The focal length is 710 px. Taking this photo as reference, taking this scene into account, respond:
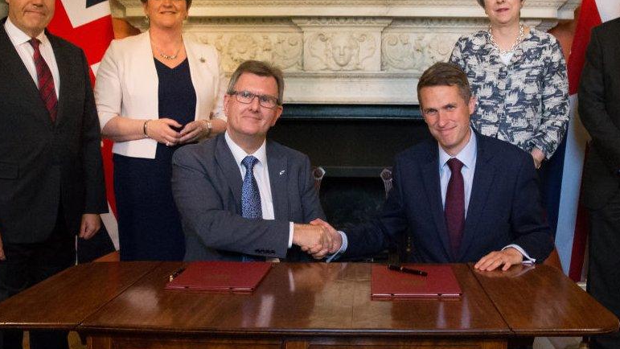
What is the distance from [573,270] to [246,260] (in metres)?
2.34

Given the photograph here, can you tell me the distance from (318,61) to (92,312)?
2.75 meters

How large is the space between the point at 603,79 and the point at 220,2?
2.14 metres

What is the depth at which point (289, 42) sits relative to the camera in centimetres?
417

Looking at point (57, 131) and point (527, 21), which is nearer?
point (57, 131)

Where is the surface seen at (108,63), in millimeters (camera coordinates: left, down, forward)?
(862, -474, 3069)

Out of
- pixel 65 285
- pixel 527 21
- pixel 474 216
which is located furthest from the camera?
pixel 527 21

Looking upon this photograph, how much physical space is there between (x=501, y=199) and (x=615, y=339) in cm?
118

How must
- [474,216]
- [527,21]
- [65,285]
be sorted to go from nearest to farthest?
1. [65,285]
2. [474,216]
3. [527,21]

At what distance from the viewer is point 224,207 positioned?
231 centimetres

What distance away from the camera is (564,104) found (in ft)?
9.84

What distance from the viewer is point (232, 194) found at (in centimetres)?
233

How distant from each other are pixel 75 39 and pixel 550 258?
3.02 metres

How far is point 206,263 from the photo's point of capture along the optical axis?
6.68 feet

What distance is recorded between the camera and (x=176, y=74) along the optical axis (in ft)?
10.1

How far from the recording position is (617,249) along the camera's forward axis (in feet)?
10.0

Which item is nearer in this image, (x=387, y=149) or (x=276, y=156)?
(x=276, y=156)

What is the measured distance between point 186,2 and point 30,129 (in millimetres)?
948

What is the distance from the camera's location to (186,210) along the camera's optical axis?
228 centimetres

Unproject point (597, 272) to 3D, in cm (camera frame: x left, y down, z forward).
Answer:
(-127, 43, 310)

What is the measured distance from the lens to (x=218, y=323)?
4.99 feet

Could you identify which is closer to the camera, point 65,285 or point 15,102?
point 65,285

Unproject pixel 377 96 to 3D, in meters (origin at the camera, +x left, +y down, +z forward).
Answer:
(-0.39, -0.46, 4.11)
